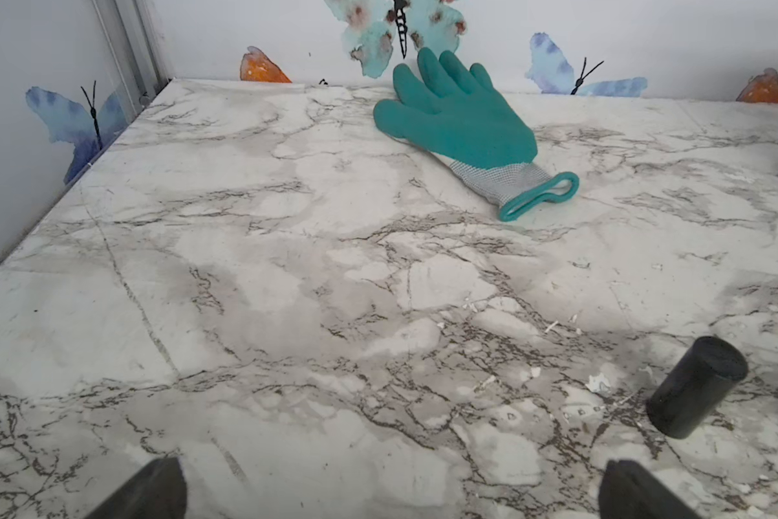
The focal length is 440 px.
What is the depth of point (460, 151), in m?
0.34
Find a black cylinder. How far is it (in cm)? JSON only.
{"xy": [713, 366], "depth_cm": 17.0}
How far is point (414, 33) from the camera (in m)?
0.45
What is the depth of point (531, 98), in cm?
44.1
